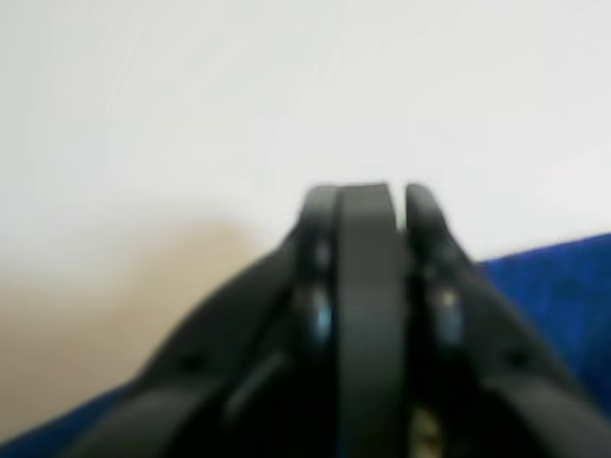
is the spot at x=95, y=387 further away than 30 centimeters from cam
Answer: no
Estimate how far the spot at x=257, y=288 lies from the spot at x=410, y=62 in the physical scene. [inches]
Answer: It's about 3.4 inches.
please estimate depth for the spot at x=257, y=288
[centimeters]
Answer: I'd say 10.0 centimeters.
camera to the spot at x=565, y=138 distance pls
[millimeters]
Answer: About 159 millimeters.
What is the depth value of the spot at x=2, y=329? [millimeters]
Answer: It's about 178 millimeters away.
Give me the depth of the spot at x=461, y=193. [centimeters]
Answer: Roughly 16.1 centimeters.
